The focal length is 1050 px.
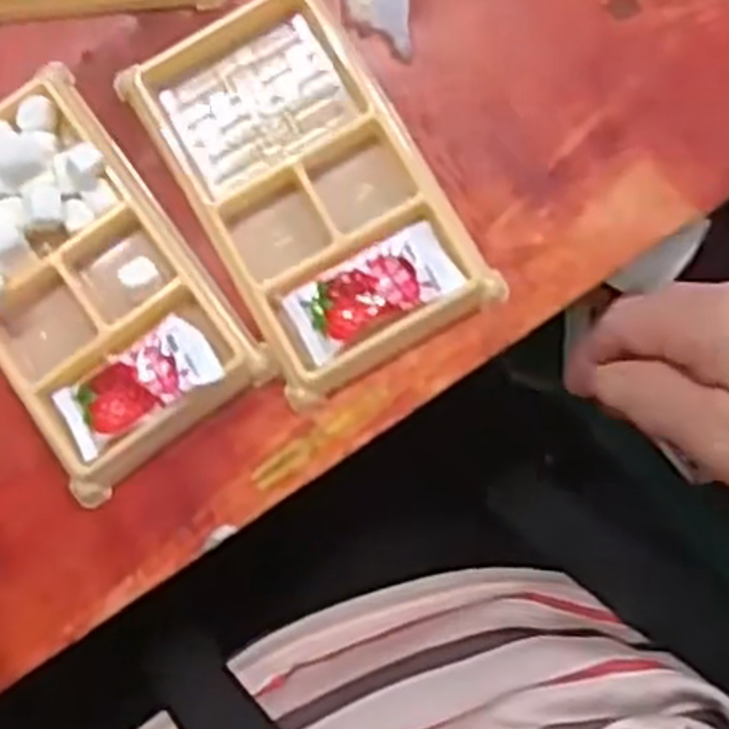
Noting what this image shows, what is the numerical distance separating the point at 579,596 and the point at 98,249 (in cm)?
20.8

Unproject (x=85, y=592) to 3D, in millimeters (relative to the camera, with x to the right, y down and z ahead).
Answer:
(-95, 77, 353)

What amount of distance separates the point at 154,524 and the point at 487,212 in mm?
155

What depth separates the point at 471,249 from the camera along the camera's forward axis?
0.350m

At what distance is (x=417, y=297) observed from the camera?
346 millimetres

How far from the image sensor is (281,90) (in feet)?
1.229

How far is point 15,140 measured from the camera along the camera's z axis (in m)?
0.363

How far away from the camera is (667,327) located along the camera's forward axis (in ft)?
1.095

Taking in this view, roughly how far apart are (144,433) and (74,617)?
66mm

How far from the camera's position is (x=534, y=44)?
37.0 cm

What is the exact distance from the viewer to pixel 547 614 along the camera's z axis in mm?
350

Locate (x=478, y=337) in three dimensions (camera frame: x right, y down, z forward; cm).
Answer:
(3.8, -0.9, 35.6)

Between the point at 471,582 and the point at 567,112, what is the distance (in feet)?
0.549

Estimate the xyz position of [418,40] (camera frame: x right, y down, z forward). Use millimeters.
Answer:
(19, -114, 372)

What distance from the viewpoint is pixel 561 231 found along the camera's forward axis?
35.9 cm

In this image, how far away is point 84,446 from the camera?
1.144 feet

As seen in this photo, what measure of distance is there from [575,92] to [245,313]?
0.452ft
